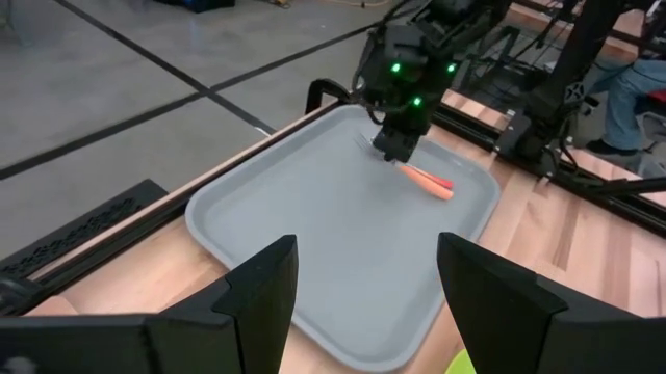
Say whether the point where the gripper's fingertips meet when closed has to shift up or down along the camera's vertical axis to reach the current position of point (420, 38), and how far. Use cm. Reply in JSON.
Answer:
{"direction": "up", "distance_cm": 20.7}

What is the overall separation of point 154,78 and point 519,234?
240.3 cm

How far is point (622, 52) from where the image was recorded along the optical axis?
150.3cm

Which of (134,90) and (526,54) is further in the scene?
(526,54)

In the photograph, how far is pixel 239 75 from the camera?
2435 millimetres

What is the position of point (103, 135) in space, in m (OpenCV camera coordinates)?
(-1.238, -0.290, 1.776)

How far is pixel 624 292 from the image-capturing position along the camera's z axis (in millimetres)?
520

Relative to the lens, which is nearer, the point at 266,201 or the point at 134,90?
the point at 266,201

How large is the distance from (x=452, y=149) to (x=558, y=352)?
27.51 inches

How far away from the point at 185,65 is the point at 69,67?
70.3cm

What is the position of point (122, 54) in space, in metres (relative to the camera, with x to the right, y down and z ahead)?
(-1.525, -0.967, 2.378)

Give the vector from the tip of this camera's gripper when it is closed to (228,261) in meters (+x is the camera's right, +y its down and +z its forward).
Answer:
(-0.146, 0.071, 0.313)

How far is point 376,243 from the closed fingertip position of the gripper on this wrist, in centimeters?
40.6

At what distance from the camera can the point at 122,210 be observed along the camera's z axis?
794mm

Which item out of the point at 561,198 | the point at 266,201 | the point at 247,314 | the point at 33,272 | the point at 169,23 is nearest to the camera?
the point at 247,314

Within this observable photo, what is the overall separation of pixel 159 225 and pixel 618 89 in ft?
8.090

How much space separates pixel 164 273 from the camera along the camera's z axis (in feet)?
1.380

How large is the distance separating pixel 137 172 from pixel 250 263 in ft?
5.969

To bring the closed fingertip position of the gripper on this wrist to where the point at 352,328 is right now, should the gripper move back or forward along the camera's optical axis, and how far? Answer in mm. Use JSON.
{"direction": "forward", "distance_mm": 301}

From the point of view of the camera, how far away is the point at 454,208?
588mm

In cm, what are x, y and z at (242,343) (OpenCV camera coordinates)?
(-1.7, 2.8, 6.2)

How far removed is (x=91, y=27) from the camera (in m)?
2.579

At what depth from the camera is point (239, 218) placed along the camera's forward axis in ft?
1.632

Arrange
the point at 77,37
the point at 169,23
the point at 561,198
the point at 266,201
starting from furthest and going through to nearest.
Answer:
the point at 169,23, the point at 77,37, the point at 561,198, the point at 266,201

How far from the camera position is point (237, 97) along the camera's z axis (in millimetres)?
2234

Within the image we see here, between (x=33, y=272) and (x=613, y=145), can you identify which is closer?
(x=33, y=272)

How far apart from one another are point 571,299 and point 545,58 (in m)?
3.598
